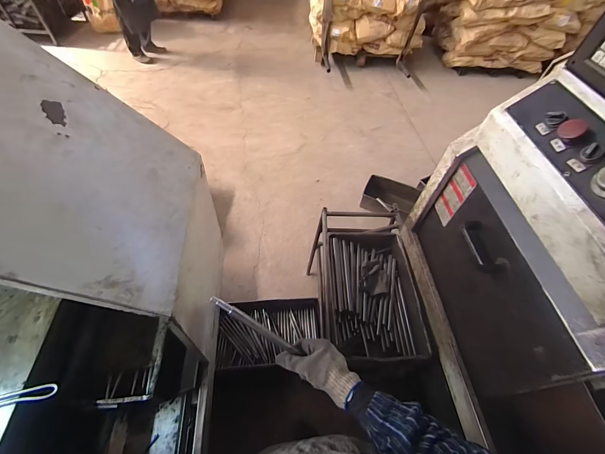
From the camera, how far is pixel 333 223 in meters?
2.115

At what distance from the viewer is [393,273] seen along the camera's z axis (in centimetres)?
111.4

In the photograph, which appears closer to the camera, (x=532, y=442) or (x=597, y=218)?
(x=597, y=218)

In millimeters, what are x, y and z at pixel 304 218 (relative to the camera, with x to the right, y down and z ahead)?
(18, -64, 2185)

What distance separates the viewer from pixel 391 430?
425 millimetres

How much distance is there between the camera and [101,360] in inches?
30.94

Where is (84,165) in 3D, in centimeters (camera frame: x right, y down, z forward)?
(-35.3, -10.0, 46.4)

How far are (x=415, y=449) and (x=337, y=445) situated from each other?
13.2 centimetres

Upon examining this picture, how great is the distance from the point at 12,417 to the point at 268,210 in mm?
1749

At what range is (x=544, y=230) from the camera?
1.740 ft

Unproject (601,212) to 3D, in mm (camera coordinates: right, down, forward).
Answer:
(470, -23, 452)

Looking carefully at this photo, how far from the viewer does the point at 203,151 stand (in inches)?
100.61

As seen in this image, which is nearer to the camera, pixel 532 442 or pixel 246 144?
pixel 532 442

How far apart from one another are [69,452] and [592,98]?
1.336 m

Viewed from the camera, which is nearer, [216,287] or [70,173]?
[70,173]

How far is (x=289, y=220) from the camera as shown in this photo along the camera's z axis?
2.184 metres

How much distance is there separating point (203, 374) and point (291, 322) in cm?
89.3

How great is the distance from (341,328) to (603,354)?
2.063 ft

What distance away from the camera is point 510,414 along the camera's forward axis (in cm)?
70.3

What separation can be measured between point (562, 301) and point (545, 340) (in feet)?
0.274

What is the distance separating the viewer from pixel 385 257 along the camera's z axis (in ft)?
3.813

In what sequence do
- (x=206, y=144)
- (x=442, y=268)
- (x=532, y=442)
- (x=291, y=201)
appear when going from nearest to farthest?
1. (x=532, y=442)
2. (x=442, y=268)
3. (x=291, y=201)
4. (x=206, y=144)

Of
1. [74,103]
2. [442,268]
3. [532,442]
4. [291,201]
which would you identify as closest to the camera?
[74,103]
